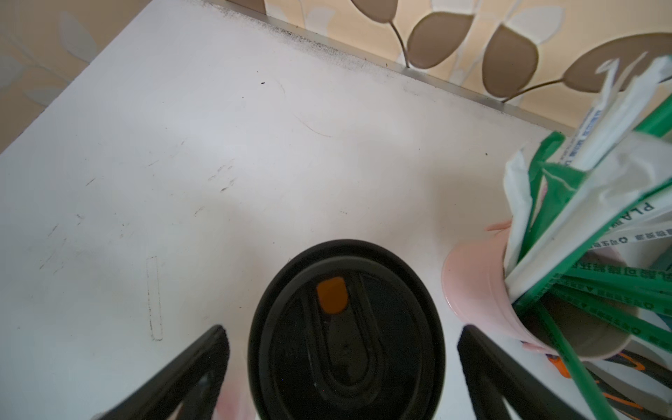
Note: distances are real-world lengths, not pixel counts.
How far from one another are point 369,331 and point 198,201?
29.2 cm

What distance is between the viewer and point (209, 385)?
8.7cm

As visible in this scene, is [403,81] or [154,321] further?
[403,81]

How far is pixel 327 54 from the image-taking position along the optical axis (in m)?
0.389

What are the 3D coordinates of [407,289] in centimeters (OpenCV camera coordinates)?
(2.9, 3.4, 10.4)

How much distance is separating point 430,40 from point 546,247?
1.077 feet

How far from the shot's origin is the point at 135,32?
40.2 centimetres

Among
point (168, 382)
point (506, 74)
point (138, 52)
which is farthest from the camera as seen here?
point (138, 52)

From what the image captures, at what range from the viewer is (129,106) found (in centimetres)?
35.3

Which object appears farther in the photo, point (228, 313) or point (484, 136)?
point (484, 136)

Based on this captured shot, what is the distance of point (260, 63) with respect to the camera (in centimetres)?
38.1

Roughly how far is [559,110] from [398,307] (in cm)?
41.3

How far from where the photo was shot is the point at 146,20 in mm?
412

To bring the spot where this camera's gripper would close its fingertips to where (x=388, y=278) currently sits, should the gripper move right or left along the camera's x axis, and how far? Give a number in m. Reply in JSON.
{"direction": "right", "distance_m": 0.020}

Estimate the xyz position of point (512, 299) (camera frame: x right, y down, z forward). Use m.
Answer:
(0.124, 0.063, 0.169)

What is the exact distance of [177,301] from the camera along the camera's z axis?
0.269 meters

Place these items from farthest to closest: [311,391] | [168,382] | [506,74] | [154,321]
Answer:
[506,74] > [154,321] > [311,391] > [168,382]

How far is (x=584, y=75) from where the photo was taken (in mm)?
295

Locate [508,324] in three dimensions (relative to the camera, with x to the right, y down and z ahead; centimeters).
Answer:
(12.8, 8.5, 18.0)

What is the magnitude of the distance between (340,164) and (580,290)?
0.265 m

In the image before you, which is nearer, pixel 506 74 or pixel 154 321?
pixel 154 321

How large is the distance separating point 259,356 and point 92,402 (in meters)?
0.294

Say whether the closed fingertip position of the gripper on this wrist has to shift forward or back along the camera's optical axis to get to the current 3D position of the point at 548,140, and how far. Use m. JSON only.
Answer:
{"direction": "forward", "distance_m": 0.018}

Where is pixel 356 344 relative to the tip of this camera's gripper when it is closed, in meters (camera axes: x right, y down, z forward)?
(0.006, 0.004, 0.004)

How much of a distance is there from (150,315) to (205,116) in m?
0.253

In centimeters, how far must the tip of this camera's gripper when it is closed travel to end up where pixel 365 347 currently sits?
1.1

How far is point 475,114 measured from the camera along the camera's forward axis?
353 millimetres
